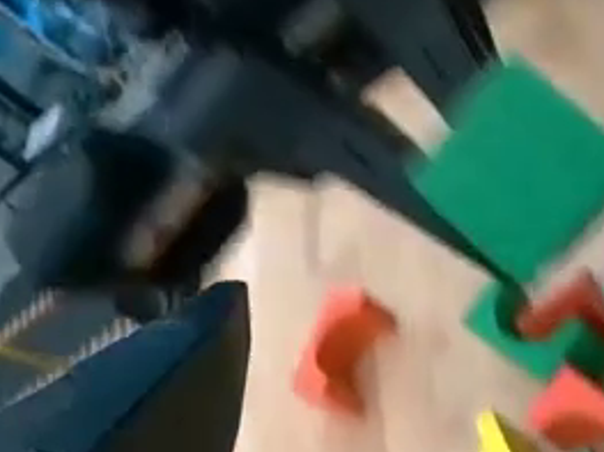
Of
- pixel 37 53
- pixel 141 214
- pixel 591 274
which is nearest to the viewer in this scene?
pixel 141 214

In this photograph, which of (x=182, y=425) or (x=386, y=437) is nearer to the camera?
(x=182, y=425)

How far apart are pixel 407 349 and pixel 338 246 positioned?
0.12m

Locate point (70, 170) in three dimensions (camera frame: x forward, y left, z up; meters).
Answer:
(0.181, 0.054, 0.013)

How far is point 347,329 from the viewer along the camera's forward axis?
41.8 cm

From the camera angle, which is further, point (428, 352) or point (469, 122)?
point (428, 352)

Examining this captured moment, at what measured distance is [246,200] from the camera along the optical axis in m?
0.23

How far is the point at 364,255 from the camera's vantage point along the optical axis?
1.570 feet

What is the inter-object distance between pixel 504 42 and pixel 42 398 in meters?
0.47

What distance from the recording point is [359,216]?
50.7 centimetres

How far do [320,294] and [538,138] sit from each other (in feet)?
1.22

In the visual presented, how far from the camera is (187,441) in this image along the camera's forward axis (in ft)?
0.27

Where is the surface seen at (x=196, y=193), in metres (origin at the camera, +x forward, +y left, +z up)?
(0.203, 0.028, 0.009)

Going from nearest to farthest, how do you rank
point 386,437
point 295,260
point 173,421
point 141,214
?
point 173,421, point 141,214, point 386,437, point 295,260

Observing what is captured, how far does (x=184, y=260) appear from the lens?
8.63 inches

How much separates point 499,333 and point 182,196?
0.18m

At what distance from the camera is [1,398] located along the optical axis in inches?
120.15

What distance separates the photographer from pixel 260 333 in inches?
20.28

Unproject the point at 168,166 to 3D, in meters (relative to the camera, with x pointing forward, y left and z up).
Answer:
(0.194, 0.034, 0.016)

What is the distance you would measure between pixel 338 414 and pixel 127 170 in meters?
0.27

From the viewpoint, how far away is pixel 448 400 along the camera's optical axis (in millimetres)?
366

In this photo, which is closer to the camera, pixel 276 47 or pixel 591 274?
pixel 276 47
